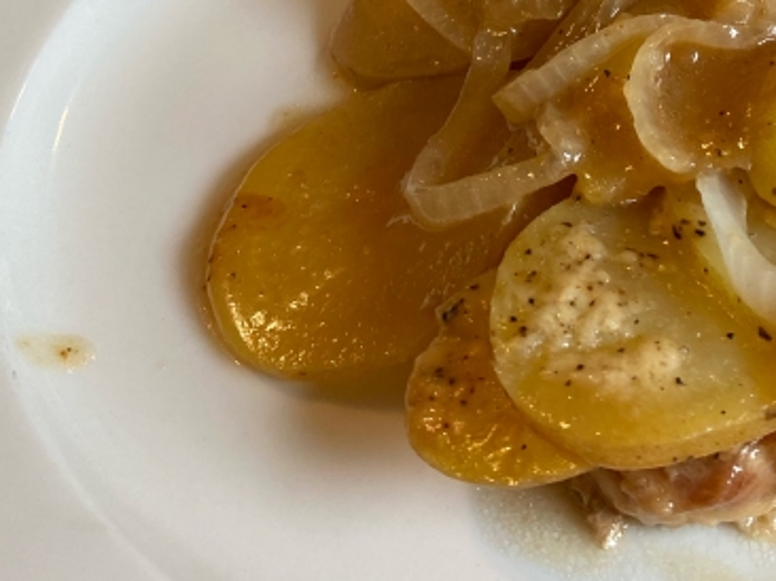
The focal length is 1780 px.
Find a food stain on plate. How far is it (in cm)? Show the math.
Pixel: (56, 350)
Endpoints: (18, 344), (94, 355)
Apparent span = sqrt((94 - 18)^2 + (355 - 344)^2) = 77 px
Physical span: about 1.3 cm
Distance = focal length * physical span / apparent span = 1780 * 1.3 / 77 = 30.1 cm
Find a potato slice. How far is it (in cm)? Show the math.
Pixel: (342, 242)
Endpoints: (261, 370), (448, 79)
Apparent span = sqrt((448 - 261)^2 + (370 - 79)^2) = 346 px
Physical span: about 6.1 cm
Distance = focal length * physical span / apparent span = 1780 * 6.1 / 346 = 31.4 cm
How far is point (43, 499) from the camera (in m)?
0.271
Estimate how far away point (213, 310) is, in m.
0.312
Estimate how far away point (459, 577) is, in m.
0.289
